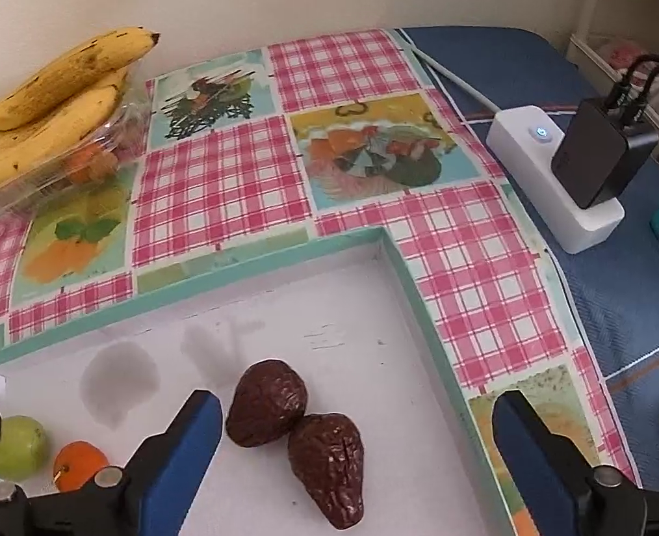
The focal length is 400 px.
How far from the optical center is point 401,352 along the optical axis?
201 millimetres

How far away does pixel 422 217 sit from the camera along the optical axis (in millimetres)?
237

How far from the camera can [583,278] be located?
21.5 centimetres

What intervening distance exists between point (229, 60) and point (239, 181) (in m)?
0.18

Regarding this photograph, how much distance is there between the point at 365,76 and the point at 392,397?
27.3cm

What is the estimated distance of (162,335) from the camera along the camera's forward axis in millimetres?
216

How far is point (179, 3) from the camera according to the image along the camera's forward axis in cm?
30.8

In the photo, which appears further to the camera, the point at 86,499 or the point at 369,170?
the point at 369,170

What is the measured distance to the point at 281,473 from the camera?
0.18m

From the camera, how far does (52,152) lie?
9.56 inches

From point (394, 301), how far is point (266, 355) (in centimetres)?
7.5

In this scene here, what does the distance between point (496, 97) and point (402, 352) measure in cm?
24.8

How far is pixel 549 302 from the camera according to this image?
0.21 m

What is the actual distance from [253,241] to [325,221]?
4.5 centimetres

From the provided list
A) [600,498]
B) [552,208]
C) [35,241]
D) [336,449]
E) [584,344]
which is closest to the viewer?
[600,498]

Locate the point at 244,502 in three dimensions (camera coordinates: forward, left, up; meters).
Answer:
(0.169, 0.044, -0.114)

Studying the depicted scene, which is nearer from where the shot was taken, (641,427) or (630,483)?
(630,483)

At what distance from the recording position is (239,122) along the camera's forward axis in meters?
0.31

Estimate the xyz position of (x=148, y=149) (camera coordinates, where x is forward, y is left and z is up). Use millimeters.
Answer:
(308, 156, 103)

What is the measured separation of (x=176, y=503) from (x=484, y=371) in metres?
0.17

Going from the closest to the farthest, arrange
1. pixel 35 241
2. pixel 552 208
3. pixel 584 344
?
pixel 584 344
pixel 552 208
pixel 35 241

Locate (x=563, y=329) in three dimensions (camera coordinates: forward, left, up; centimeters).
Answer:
(20.3, -13.6, -3.5)
